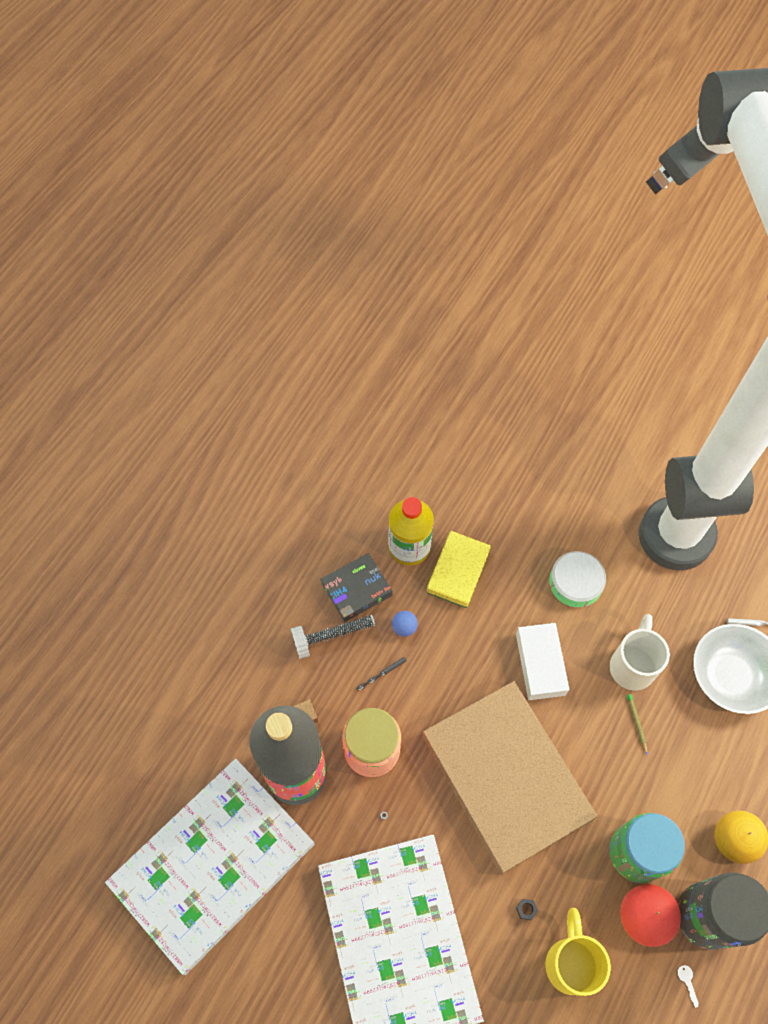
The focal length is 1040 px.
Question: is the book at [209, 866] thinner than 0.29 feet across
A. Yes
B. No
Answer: B

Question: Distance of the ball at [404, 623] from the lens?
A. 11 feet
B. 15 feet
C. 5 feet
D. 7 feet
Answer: C

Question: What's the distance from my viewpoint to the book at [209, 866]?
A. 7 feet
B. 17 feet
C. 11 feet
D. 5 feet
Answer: D

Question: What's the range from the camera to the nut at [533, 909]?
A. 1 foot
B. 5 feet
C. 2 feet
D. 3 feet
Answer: B

